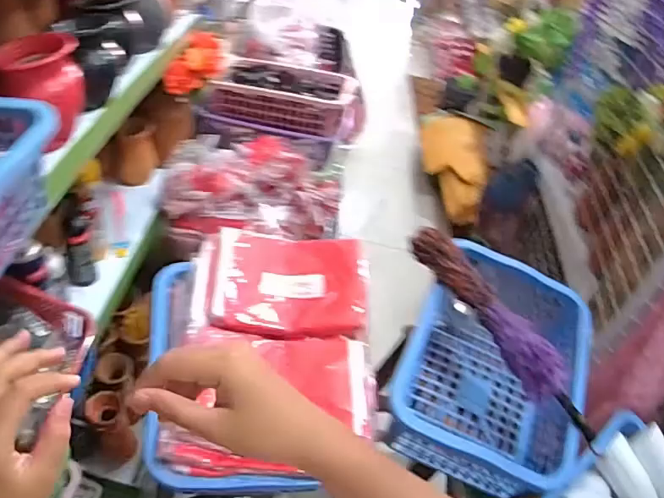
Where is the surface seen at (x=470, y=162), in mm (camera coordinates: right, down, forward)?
(630, -376, 2242)

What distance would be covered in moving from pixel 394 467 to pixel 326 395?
39.1 cm

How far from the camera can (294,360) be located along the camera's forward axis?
0.78m

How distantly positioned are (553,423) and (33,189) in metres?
0.82

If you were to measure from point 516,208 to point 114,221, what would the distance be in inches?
50.87

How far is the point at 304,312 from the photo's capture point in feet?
2.72

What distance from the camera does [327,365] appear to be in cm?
75.7

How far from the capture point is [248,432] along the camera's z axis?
0.31m

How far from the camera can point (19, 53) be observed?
622 millimetres

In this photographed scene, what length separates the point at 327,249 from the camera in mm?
905

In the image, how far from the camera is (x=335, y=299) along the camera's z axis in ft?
2.76

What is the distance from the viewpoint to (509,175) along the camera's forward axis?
1.75 metres

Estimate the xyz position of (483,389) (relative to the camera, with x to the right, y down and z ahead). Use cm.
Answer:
(28.4, 24.8, 89.3)

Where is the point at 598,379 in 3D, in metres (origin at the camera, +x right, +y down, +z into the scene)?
(0.620, 0.281, 1.037)

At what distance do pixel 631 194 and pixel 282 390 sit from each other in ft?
3.59

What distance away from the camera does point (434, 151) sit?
2.48 m
